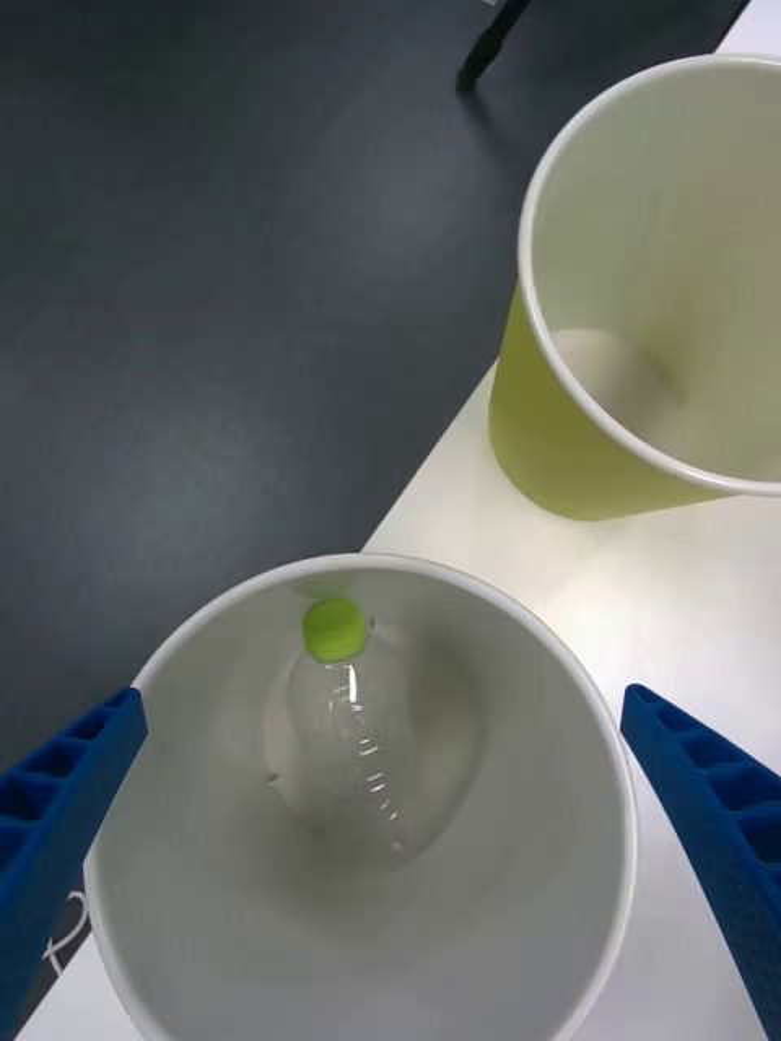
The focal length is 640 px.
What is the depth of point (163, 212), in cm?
131.4
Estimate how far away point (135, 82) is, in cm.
137.2
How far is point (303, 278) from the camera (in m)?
1.280
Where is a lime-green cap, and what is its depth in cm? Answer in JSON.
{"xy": [326, 630], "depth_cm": 30.9}
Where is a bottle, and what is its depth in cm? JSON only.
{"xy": [349, 706], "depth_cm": 45.8}
